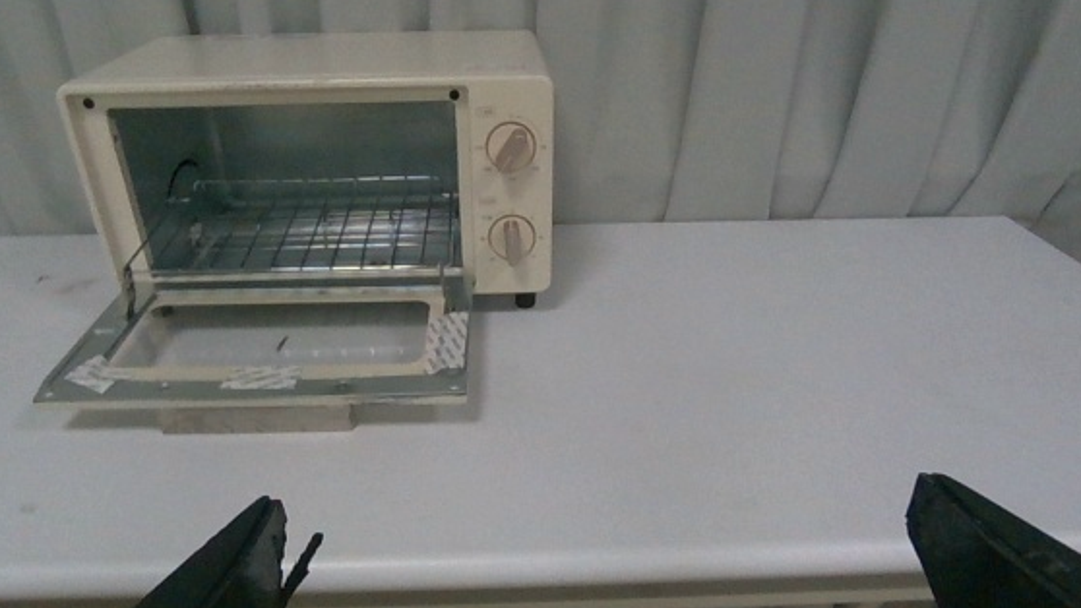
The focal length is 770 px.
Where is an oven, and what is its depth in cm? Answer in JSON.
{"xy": [312, 202], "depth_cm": 76.4}
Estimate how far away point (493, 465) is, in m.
0.51
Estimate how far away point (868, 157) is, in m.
0.77
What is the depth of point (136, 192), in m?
0.60
